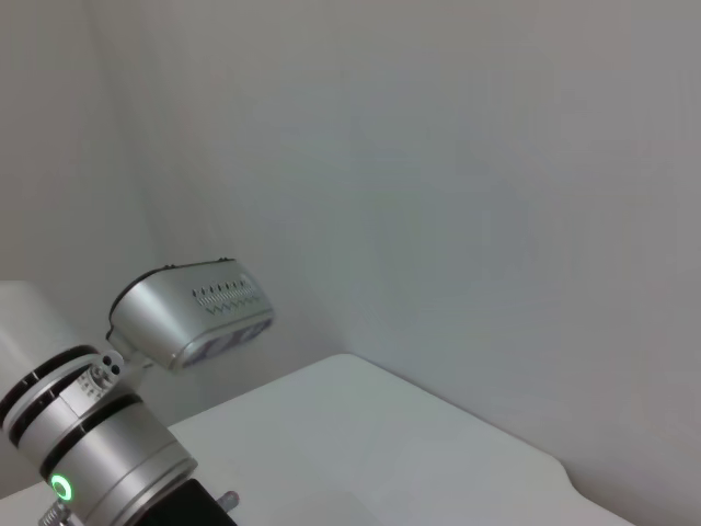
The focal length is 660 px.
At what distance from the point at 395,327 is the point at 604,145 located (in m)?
0.347

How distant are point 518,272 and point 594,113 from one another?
0.152 meters

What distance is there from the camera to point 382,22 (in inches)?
23.25

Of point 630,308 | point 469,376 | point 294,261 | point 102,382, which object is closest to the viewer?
point 102,382

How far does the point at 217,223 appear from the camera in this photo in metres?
1.086

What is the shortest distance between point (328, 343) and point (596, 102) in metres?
0.535

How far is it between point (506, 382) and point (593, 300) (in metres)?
0.143

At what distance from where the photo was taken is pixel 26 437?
32.9 centimetres

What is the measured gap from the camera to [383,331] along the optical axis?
0.758 metres

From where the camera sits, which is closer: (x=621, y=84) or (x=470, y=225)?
(x=621, y=84)

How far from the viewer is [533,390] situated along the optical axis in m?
0.577

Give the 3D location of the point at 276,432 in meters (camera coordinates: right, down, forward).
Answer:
(-0.087, 0.180, 0.714)

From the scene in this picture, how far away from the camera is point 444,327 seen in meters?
0.657

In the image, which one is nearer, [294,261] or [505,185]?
[505,185]

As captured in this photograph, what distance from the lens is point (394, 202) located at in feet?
2.165

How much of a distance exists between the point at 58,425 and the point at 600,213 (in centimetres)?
36.1

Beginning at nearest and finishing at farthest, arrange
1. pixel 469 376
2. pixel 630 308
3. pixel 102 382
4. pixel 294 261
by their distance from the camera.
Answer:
pixel 102 382 < pixel 630 308 < pixel 469 376 < pixel 294 261

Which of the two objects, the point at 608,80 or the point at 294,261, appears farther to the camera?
the point at 294,261

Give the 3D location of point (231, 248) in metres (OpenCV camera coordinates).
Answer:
(-0.204, -0.026, 1.071)

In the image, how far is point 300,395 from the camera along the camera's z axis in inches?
30.97

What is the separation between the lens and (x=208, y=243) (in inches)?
45.38

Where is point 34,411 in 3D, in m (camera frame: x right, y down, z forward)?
(-0.159, 0.072, 0.328)

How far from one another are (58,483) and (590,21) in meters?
0.404
